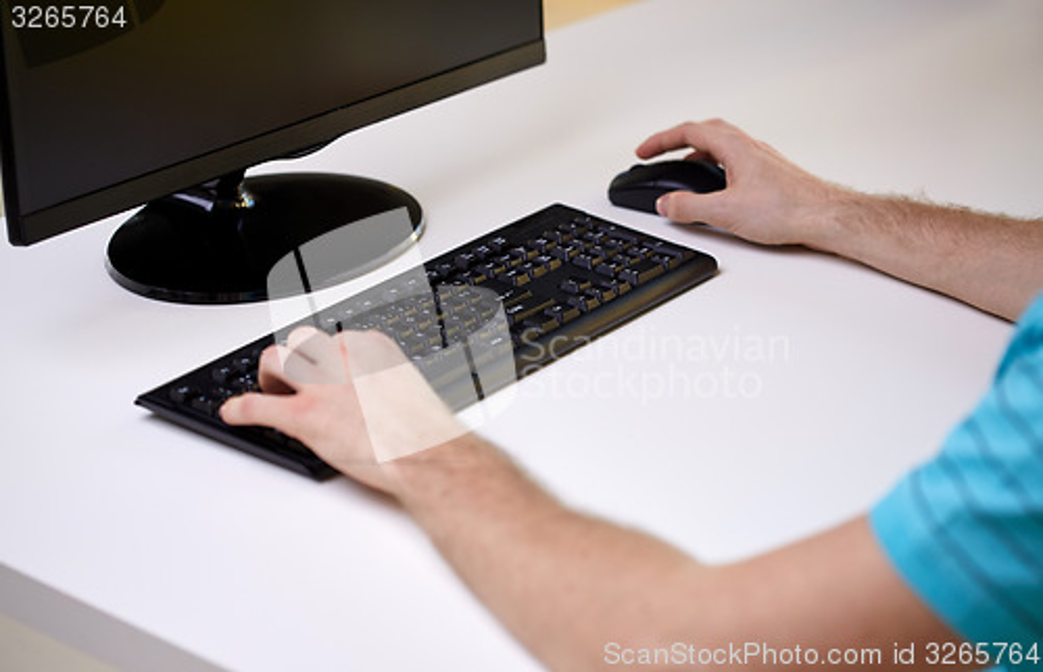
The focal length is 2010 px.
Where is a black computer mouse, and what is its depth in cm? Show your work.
Pixel: (664, 182)
Opposite edges: (610, 193), (722, 172)
Span in pixels = sqrt((722 - 610)^2 + (193 - 172)^2) = 114 px
True span ≈ 8.8 cm
Distance from the camera = focal length * true span / span in pixels = 2010 * 8.8 / 114 = 155.2 cm
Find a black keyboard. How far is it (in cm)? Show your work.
Pixel: (468, 318)
Opposite edges: (167, 418), (706, 255)
Span in pixels = sqrt((706 - 167)^2 + (418 - 255)^2) = 563 px
True span ≈ 38.0 cm
Distance from the camera = focal length * true span / span in pixels = 2010 * 38.0 / 563 = 135.7 cm
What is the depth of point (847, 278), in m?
1.432
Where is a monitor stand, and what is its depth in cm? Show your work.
Pixel: (261, 234)
Opposite edges: (107, 259), (420, 213)
Span in pixels = sqrt((420 - 107)^2 + (259 - 213)^2) = 316 px
True span ≈ 23.6 cm
Distance from the camera = focal length * true span / span in pixels = 2010 * 23.6 / 316 = 150.1 cm
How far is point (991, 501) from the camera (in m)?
1.013
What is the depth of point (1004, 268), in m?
1.396
